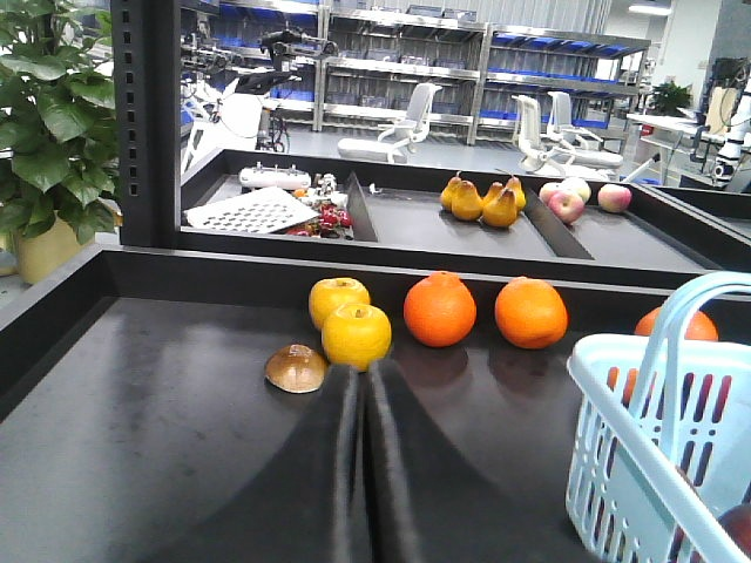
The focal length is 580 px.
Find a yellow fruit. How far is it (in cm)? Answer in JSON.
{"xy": [356, 334], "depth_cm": 64.3}
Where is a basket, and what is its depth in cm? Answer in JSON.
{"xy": [635, 510], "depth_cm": 36.5}
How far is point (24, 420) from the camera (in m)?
0.52
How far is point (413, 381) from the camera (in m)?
0.66
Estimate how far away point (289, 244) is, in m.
0.89
